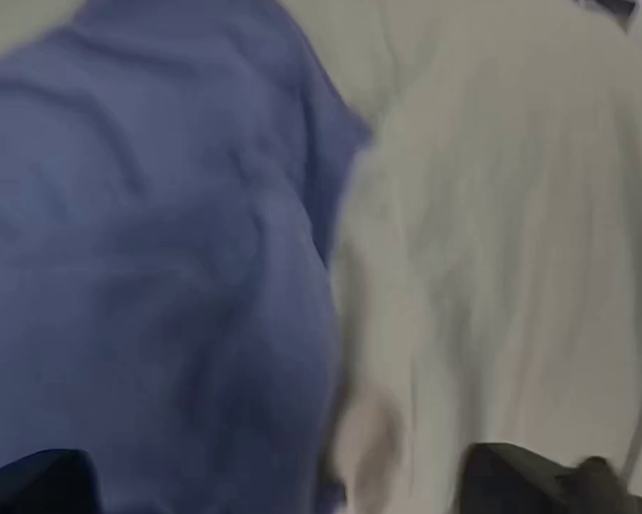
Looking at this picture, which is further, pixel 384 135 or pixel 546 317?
pixel 384 135

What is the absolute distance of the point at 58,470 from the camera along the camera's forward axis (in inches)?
3.29

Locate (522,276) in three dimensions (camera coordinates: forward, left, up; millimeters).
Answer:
(165, -88, -8)

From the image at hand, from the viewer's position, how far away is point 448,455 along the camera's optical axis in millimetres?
130

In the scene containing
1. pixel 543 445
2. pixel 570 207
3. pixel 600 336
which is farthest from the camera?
pixel 570 207

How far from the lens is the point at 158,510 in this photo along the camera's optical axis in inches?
4.54

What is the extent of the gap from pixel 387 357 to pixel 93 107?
19.9cm

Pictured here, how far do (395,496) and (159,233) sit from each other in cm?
16.9

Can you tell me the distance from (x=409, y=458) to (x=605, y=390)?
91mm

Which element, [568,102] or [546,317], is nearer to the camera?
[546,317]

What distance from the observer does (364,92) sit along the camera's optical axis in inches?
8.54

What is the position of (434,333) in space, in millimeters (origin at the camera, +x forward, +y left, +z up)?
(152, -44, -29)

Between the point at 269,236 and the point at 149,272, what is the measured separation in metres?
0.064

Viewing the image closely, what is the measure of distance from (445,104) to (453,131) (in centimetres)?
2.2

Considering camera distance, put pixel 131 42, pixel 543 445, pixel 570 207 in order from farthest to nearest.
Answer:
pixel 131 42, pixel 570 207, pixel 543 445

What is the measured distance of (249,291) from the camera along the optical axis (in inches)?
7.43

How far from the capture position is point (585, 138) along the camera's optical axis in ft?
0.692

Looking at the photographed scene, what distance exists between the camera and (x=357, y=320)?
15.4 cm

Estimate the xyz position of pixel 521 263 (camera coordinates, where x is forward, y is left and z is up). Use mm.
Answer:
(167, -89, -2)

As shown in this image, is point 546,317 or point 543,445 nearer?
point 543,445

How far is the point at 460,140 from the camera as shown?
0.202 m

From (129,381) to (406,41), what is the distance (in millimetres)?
260

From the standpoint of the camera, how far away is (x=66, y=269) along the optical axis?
0.193 meters
